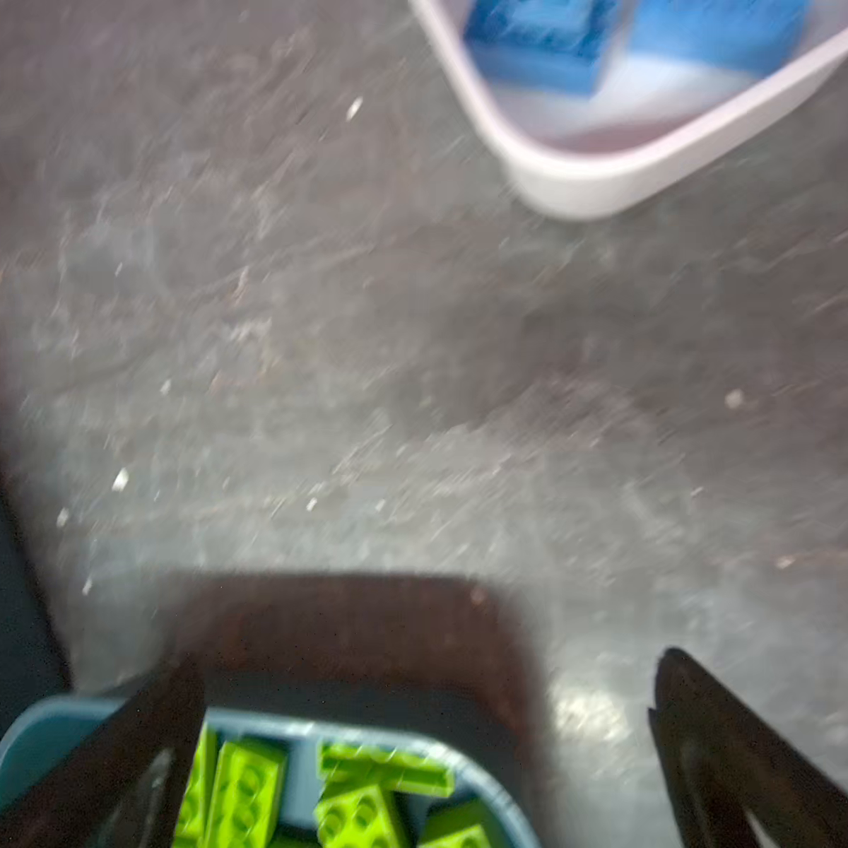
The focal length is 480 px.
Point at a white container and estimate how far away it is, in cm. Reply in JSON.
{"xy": [658, 95], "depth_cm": 21.3}
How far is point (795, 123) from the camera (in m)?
0.203
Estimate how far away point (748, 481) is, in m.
0.199
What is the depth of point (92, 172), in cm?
30.6
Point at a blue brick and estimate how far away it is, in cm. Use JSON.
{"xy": [734, 33], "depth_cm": 18.9}
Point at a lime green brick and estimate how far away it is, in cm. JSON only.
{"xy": [348, 764], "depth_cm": 22.2}
